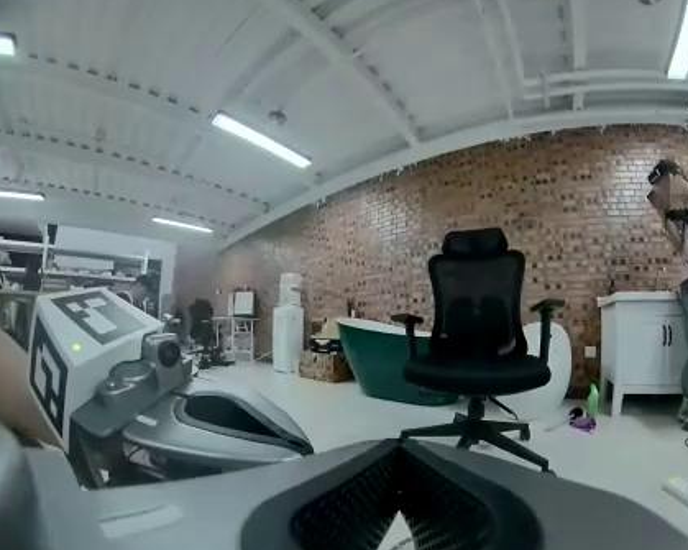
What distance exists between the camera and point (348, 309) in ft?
9.59

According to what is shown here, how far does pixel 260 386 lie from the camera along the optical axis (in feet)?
7.69

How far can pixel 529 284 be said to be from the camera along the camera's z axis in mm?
1694

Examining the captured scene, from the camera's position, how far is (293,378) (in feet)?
8.95

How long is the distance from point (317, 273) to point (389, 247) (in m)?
1.19

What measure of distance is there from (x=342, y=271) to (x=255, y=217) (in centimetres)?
296.2

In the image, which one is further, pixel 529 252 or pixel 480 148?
pixel 480 148

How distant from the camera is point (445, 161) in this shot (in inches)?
97.50

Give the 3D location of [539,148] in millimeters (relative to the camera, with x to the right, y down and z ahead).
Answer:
(1720, -1294, 1813)

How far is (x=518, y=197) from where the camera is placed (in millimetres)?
1889

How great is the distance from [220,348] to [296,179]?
305.4 cm

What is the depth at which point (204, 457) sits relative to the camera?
0.11 m

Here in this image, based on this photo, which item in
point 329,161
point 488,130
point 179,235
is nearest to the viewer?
point 488,130

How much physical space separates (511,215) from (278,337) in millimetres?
2996

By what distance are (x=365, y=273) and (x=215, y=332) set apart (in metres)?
3.38

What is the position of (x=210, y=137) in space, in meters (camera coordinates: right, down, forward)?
(-1.734, -1.781, 3.029)

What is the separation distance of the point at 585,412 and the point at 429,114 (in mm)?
3144

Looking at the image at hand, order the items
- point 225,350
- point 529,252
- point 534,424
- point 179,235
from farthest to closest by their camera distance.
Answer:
point 179,235 > point 225,350 > point 529,252 > point 534,424

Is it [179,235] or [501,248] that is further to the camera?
[179,235]

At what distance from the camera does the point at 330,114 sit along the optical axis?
2.70m

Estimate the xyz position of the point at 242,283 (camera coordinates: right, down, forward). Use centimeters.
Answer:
(-206.4, 12.4, 509.0)

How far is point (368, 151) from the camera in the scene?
3.27 metres

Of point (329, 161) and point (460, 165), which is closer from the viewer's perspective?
point (460, 165)
